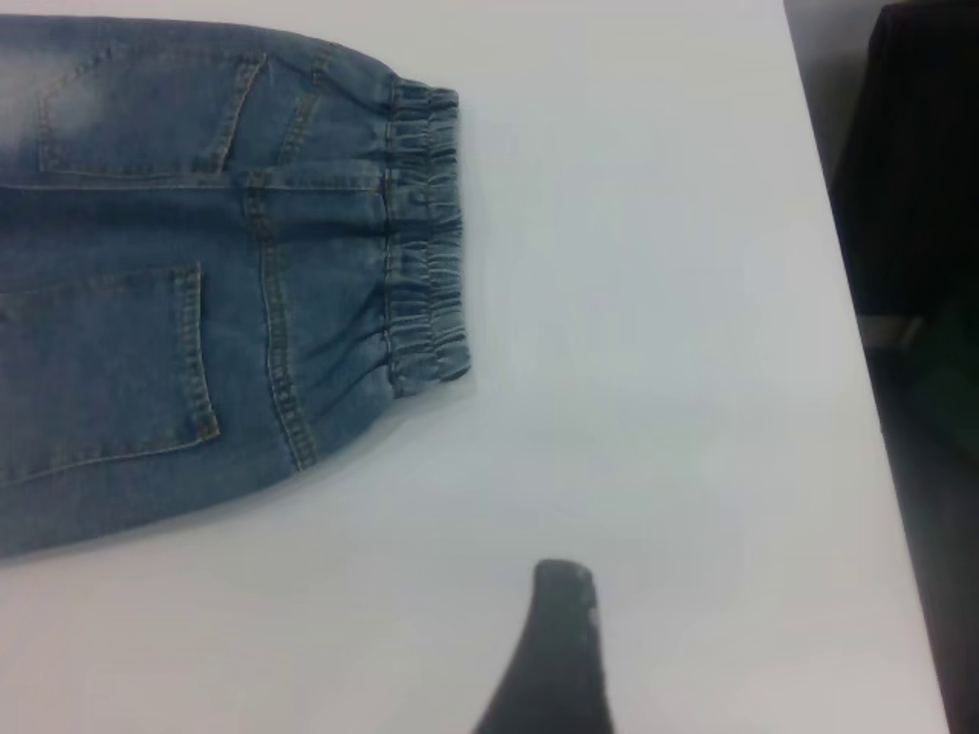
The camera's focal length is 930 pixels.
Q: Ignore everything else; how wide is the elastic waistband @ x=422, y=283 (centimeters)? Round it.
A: 4 centimeters
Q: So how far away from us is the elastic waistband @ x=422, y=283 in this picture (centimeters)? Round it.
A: 50 centimeters
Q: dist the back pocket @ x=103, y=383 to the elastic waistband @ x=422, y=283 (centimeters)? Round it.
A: 17 centimeters
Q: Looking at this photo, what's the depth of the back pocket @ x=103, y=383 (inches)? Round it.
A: 19 inches
